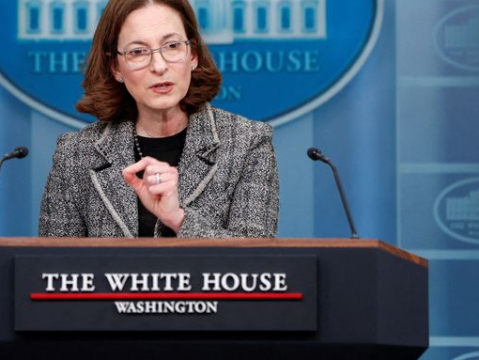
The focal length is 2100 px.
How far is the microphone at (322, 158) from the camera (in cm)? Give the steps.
Opposite edges: (311, 147), (358, 237)
Actual size parallel to the image plane ~ 22.5 cm
Size in the image = sqrt((358 - 311)**2 + (237 - 147)**2) = 102 px
Distance from the camera = focal length * actual size / size in the image = 2100 * 22.5 / 102 = 463.2 cm
